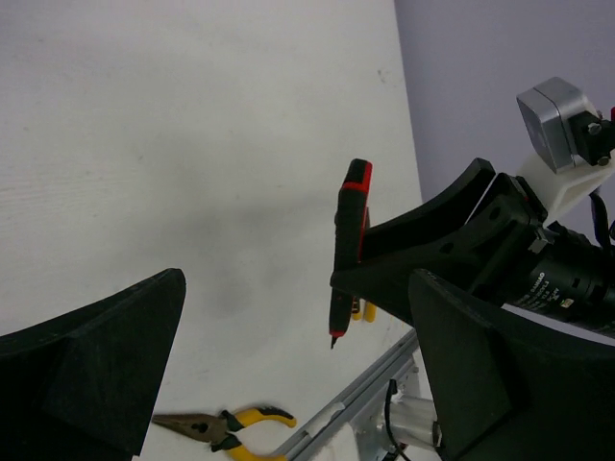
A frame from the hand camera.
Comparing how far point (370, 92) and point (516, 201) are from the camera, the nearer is point (516, 201).
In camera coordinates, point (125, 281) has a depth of 28.3 cm.
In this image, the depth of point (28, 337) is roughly 8.1 cm.
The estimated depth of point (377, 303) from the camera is 25.5 cm.
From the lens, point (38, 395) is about 7.2 cm away.
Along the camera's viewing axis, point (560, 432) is 6.3 cm out.
